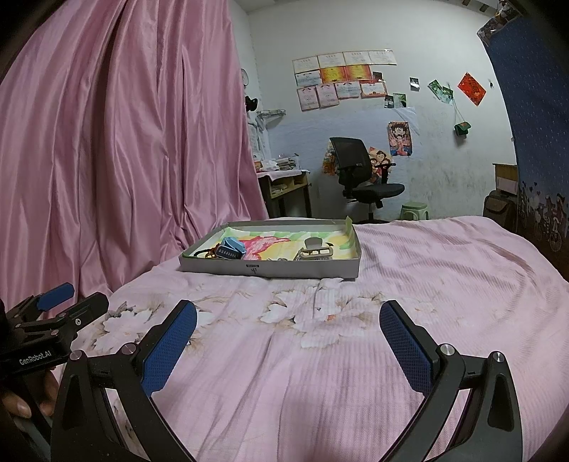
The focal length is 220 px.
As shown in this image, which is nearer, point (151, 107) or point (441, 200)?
point (151, 107)

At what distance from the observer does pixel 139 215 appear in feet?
1.752

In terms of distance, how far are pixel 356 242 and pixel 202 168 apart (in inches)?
38.33

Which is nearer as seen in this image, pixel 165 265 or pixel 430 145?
pixel 165 265

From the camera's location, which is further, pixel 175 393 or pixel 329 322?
pixel 329 322

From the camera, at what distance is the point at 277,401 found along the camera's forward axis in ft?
0.449

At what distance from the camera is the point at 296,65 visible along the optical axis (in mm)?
1854

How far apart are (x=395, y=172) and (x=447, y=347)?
2.285 meters

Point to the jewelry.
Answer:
(209, 253)

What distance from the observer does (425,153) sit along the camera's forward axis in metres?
1.780

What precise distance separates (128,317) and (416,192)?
7.854 ft

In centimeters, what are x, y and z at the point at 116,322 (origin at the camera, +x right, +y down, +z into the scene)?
(-23.4, 11.4, 21.8)

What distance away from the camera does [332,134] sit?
2034 mm

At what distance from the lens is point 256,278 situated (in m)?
0.362

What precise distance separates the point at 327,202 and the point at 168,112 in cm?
178.2

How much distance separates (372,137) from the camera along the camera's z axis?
191.7 centimetres

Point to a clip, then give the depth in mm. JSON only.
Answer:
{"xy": [315, 250], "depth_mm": 399}

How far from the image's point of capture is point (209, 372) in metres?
0.162

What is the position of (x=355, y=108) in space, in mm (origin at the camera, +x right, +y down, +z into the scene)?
(711, -1341, 1864)

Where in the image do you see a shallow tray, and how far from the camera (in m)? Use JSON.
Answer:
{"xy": [270, 268], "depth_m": 0.365}
